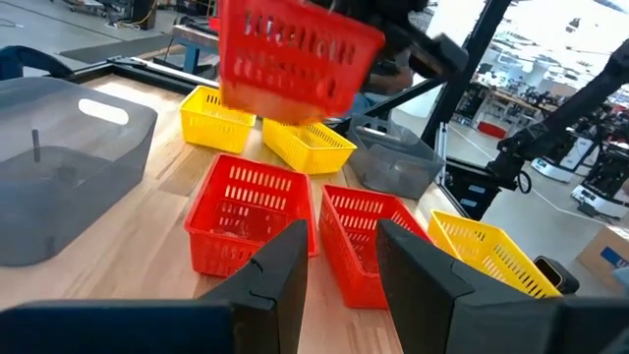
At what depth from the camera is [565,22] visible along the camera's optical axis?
343.7 centimetres

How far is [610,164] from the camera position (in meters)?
3.84

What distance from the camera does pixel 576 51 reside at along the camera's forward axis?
353.9 cm

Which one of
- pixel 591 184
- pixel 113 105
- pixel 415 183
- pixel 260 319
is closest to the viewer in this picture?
pixel 260 319

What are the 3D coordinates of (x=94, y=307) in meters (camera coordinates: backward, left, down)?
(-0.035, 0.024, 0.014)

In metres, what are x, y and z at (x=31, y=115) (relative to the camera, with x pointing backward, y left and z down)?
(-0.359, 0.325, -0.073)

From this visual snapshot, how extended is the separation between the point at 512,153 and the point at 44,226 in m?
0.93

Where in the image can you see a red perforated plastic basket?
(296, 53)

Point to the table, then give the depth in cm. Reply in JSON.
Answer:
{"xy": [334, 329], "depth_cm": 28.2}

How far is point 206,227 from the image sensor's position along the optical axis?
320mm

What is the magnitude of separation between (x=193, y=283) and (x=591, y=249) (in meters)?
4.01

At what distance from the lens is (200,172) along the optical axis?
0.44 metres

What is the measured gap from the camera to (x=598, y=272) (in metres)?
2.96

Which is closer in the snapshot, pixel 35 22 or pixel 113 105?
pixel 113 105

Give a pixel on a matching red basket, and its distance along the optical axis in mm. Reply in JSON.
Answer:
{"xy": [248, 215], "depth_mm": 378}

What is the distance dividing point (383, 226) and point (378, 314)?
24.9 cm

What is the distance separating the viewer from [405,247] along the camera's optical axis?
0.08 m

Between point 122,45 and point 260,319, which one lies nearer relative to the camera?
point 260,319

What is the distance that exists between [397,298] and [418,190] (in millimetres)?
526

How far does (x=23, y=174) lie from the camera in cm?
32.2
